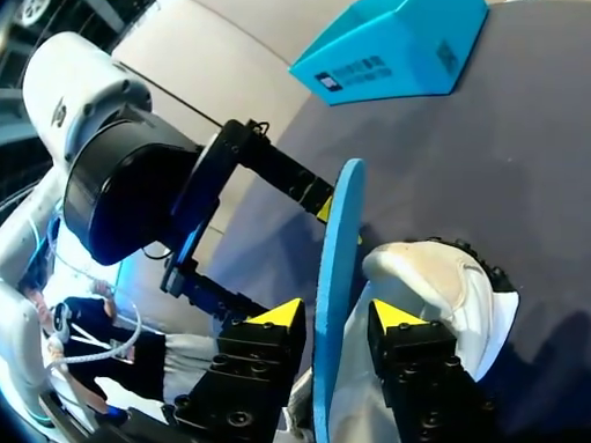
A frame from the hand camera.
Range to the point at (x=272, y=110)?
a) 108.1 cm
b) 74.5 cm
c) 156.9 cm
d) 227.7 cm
c
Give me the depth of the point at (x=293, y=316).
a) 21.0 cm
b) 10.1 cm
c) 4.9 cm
b
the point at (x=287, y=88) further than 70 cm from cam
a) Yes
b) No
a
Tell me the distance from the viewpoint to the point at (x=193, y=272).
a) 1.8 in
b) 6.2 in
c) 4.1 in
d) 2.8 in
b
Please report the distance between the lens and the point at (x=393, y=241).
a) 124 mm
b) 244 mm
b
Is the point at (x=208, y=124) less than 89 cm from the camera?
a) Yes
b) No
b
